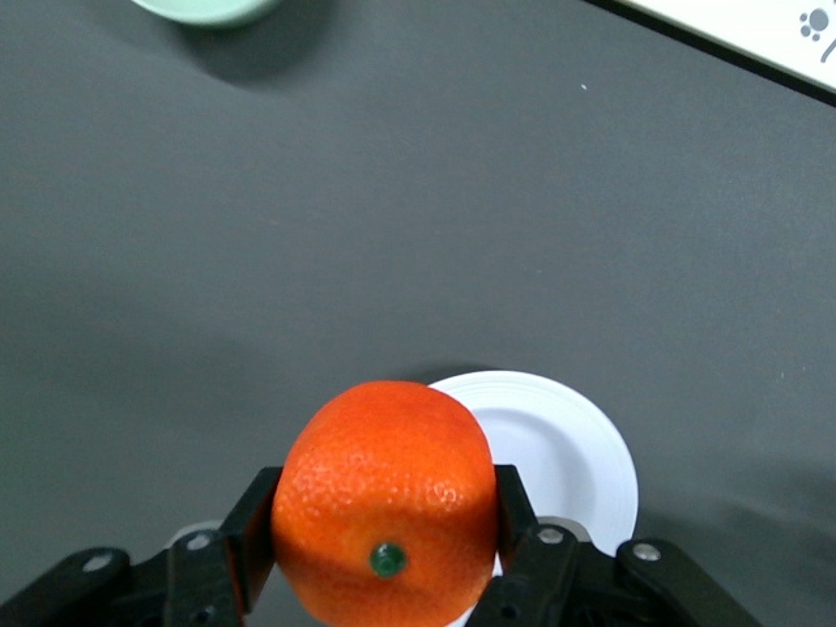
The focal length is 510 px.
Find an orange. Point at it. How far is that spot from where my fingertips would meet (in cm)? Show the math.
Where the fingertips would meet: at (390, 510), depth ≈ 16.4 cm
Orange: at (384, 519), depth ≈ 11.9 cm
Ahead = object depth - fingertip depth = 11.9 - 16.4 = -4.5 cm
Right of the fingertips ≈ 0.2 cm
Down from the fingertips ≈ -1.5 cm
Total distance = √(ahead² + right² + down²) = √((-4.5)² + 0.2² + (-1.5)²) = 4.7 cm
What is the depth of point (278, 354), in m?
0.384
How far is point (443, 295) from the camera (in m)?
0.378
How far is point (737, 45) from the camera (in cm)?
33.9
